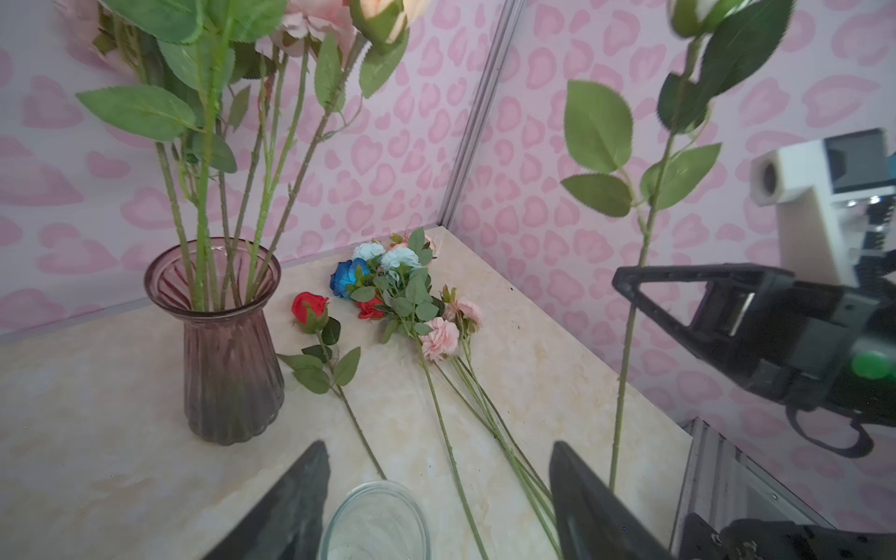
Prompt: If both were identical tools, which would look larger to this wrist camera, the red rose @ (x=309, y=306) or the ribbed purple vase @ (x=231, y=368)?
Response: The ribbed purple vase.

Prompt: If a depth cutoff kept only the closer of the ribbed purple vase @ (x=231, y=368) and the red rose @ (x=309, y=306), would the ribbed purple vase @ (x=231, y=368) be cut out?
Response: No.

